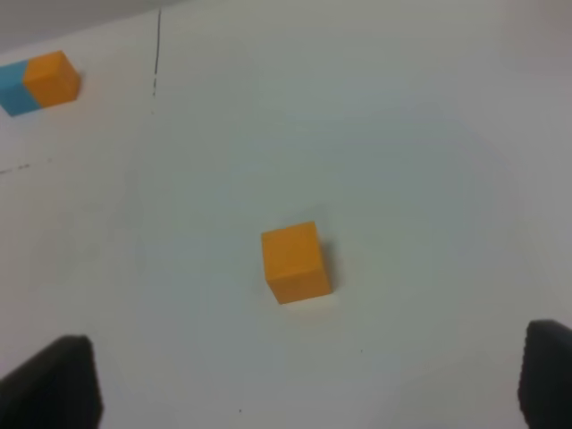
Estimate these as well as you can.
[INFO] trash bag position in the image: no trash bag in this image
[INFO] orange cube pixel: 295,261
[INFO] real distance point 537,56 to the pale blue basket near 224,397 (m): can't see any pale blue basket
